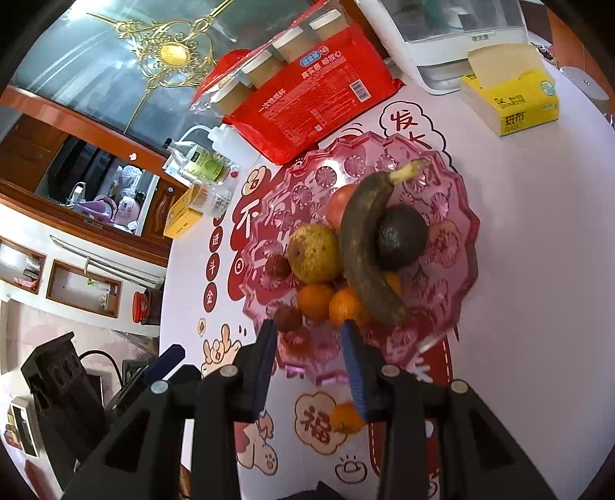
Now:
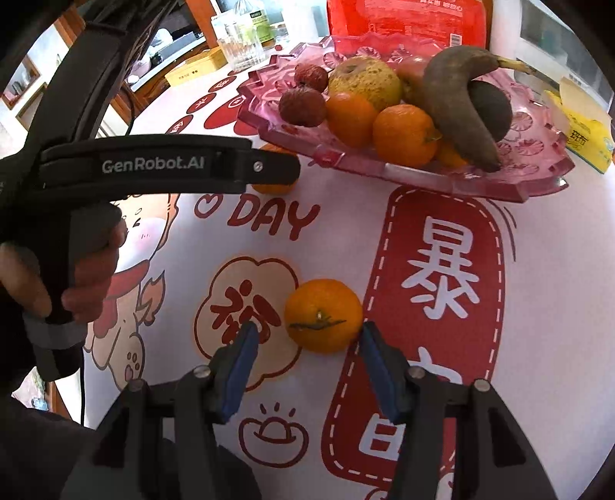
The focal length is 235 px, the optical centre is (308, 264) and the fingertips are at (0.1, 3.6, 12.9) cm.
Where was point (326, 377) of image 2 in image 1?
[363, 438]
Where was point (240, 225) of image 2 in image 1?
[294, 377]
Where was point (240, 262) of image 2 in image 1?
[303, 397]
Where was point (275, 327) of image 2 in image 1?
[332, 424]
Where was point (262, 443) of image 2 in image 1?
[347, 474]
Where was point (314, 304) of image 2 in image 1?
[345, 414]
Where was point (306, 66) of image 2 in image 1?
[268, 262]
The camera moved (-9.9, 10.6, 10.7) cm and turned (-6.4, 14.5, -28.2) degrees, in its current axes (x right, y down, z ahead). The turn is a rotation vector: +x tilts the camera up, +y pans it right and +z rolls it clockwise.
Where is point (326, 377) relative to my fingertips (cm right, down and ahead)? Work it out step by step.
Same point in image 1: (363, 438)
Lens distortion: too large to triangulate
Depth by eye ~ 12.4 cm
Right of the camera ~ 1.0 cm
Down from the camera ~ 6.5 cm
Offset = (right, down, depth) - fingertips = (1.0, 6.5, 12.4) - (0.1, 3.6, 12.9) = (0.9, 2.9, -0.5) cm
If I closed now, would that point be between the fingertips? no
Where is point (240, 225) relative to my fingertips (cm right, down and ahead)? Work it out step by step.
Same point in image 1: (294, 377)
Lens distortion: too large to triangulate
Depth by eye ~ 17.5 cm
Right of the camera ~ -5.2 cm
Down from the camera ~ -3.0 cm
Offset = (right, down, depth) - fingertips = (-5.2, -3.0, 17.5) - (0.1, 3.6, 12.9) = (-5.3, -6.6, 4.6) cm
If I closed now, would that point be between the fingertips? no
